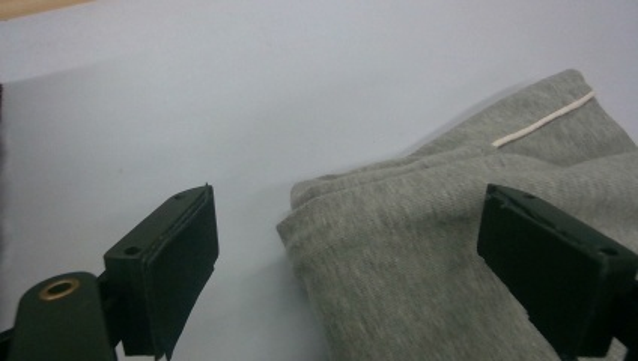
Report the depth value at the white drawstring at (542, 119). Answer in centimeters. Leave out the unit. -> 17.1
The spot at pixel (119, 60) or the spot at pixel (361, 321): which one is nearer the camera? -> spot at pixel (361, 321)
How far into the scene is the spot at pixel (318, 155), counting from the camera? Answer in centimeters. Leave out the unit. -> 17.4
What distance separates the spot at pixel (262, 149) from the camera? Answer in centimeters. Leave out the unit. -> 17.5
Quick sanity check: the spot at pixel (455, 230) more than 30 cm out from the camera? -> nope
